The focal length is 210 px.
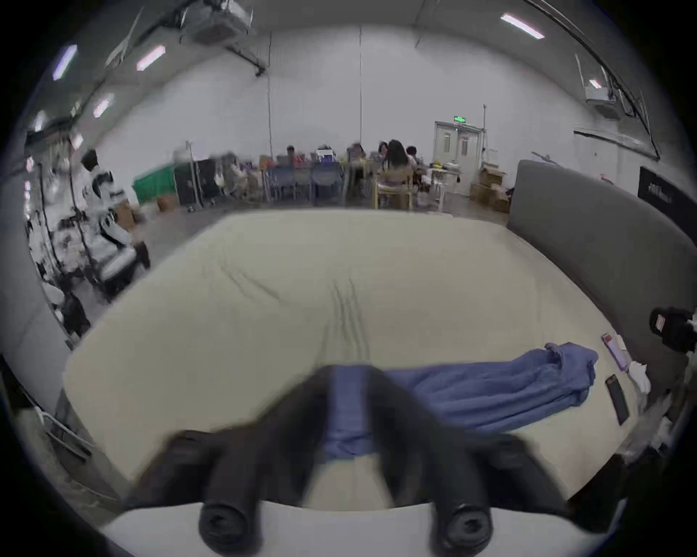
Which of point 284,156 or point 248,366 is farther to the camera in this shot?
point 284,156

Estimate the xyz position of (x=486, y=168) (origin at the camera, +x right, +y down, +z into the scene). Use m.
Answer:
(3.889, -3.134, 4.414)

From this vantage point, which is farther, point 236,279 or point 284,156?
point 284,156

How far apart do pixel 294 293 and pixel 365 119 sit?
19.275ft

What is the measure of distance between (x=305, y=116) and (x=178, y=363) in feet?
20.567

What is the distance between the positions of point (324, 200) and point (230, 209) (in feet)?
6.491

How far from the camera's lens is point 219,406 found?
10.67 inches

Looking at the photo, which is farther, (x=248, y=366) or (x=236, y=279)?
(x=236, y=279)

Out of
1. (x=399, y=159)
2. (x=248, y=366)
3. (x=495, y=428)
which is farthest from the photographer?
(x=399, y=159)

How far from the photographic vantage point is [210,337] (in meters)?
0.399

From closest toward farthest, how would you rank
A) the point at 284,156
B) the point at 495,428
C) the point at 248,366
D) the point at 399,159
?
the point at 495,428, the point at 248,366, the point at 399,159, the point at 284,156

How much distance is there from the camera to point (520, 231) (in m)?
1.023

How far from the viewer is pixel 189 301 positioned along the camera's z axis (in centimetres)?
50.3

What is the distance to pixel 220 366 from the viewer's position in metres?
0.341

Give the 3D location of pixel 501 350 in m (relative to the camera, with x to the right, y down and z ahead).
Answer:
(0.349, 0.163, 0.369)

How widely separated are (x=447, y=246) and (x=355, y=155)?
3.877m

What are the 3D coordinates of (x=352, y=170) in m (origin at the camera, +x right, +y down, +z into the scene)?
(0.077, -2.155, 3.734)

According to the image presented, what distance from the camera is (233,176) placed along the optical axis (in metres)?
3.003

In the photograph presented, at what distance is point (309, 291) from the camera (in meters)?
0.553

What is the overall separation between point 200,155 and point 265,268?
755.0 cm

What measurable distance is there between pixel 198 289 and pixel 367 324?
53.8 centimetres

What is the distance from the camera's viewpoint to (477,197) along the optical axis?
4.849m

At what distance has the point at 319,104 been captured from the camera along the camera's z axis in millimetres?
4255
